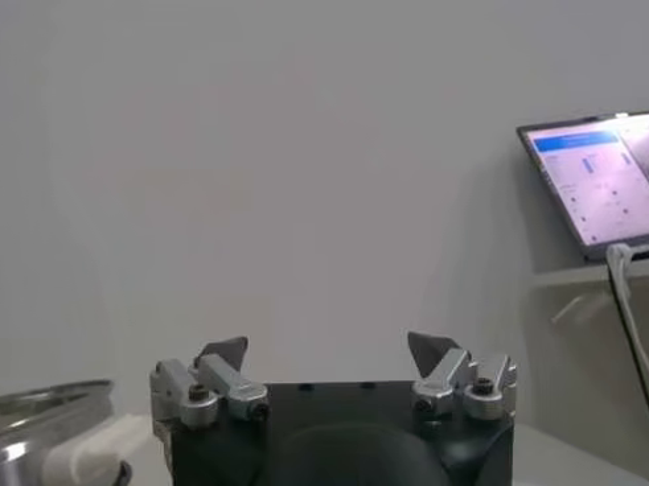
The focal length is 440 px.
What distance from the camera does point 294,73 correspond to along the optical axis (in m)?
0.71

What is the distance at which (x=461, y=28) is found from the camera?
75.5 cm

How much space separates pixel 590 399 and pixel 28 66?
1.02 m

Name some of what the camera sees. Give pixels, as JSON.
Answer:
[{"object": "cable", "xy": [635, 345]}]

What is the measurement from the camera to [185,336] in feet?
2.12

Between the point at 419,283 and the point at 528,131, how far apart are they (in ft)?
0.99

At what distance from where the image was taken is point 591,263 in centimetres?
61.6

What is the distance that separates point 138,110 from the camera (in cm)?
67.1

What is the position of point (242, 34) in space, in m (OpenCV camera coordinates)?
(-0.133, -0.335, 0.703)

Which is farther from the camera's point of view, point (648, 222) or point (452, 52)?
point (452, 52)

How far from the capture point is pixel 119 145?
0.66 meters

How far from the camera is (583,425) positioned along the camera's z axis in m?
0.68

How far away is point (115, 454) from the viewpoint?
25.6 centimetres

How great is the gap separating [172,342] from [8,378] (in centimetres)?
23.1

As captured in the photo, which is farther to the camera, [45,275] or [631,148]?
[631,148]

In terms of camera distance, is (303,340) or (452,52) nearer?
(303,340)

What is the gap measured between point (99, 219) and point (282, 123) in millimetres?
316

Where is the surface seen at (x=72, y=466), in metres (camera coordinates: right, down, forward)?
(-0.146, 0.129, 0.244)
